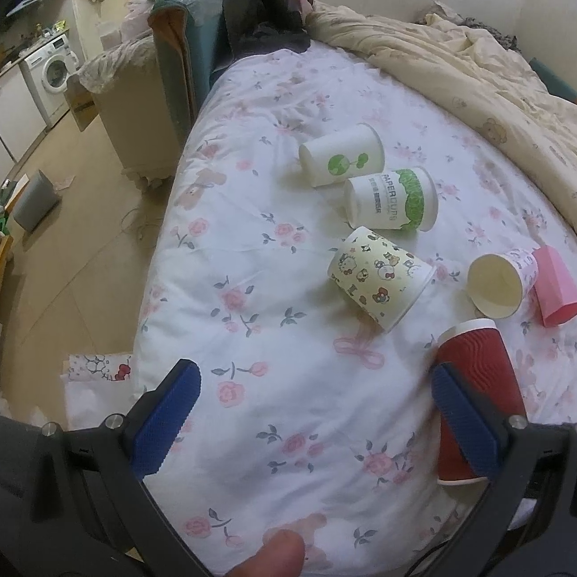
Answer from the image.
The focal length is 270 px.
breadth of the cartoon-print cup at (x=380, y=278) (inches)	2.7
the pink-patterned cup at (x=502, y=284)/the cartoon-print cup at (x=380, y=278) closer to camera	cartoon-print cup
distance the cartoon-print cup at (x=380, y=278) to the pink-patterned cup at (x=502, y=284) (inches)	5.7
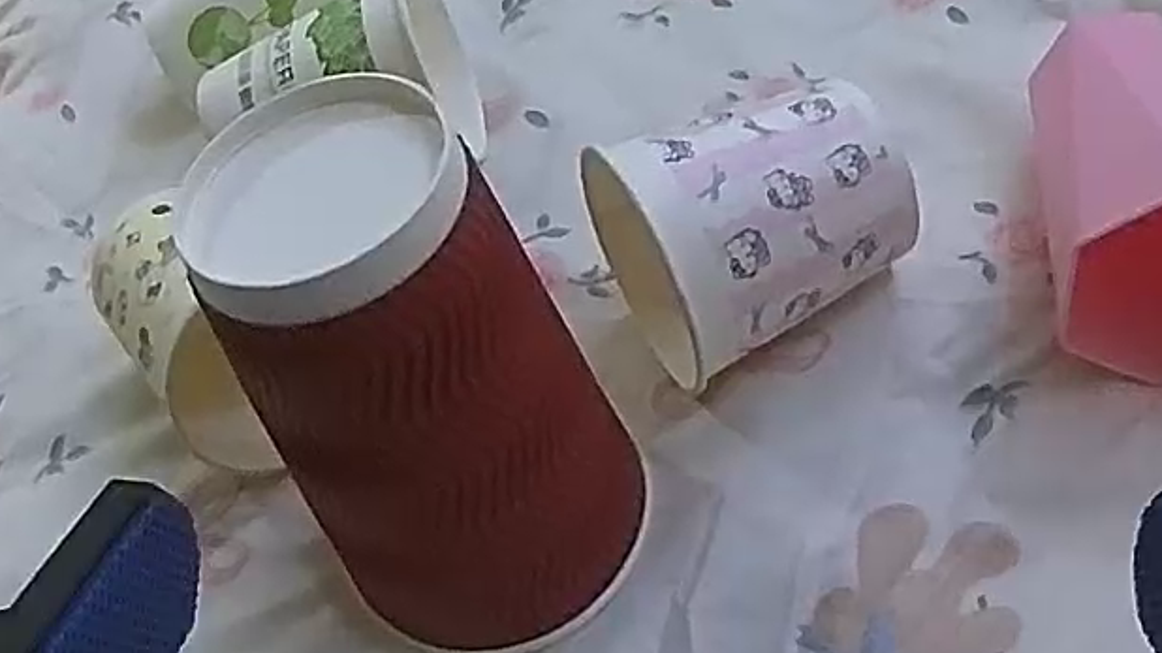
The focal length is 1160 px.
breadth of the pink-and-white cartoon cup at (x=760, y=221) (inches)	2.2
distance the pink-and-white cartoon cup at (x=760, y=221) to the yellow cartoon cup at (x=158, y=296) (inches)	6.3
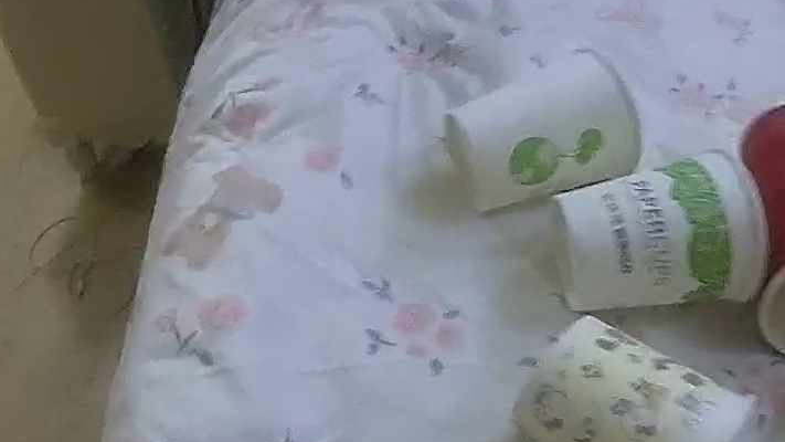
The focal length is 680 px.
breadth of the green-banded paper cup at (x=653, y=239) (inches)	2.4
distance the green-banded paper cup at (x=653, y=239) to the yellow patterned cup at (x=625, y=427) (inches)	3.5
